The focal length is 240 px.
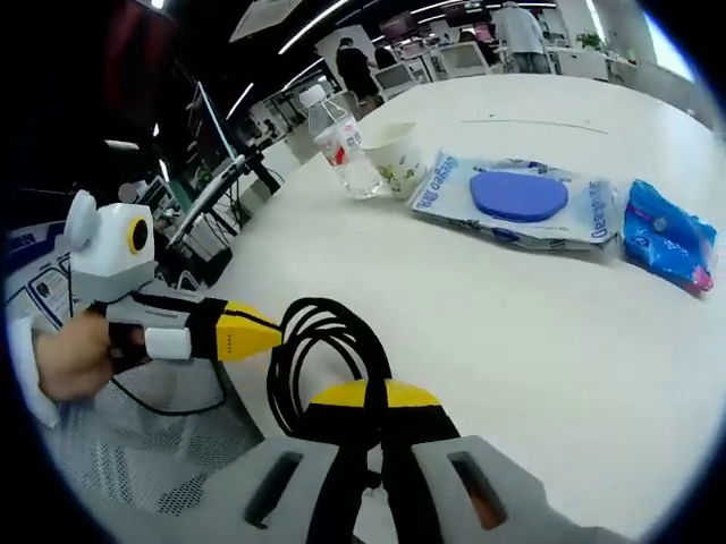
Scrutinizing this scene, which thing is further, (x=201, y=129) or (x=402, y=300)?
(x=201, y=129)

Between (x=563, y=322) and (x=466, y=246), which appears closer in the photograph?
(x=563, y=322)

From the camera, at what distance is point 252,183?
5.830 ft

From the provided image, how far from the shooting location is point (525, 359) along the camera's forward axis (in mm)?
126

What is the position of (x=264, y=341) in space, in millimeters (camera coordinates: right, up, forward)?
(-73, -44, 145)

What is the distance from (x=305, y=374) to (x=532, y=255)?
0.22 meters

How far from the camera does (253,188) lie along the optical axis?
188.7cm

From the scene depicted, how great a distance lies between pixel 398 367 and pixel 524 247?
143 mm

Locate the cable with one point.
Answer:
[323,351]

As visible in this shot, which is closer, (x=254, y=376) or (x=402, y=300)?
(x=402, y=300)

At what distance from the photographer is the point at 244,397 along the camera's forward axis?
0.21 metres

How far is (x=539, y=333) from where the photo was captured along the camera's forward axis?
13.0cm

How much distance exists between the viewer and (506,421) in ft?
0.36

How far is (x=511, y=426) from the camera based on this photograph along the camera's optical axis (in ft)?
0.34

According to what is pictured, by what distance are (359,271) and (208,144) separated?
628mm

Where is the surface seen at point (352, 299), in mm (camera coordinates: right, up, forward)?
(-20, -23, 228)

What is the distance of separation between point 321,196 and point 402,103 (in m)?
0.56

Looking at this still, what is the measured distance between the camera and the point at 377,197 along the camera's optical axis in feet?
1.06
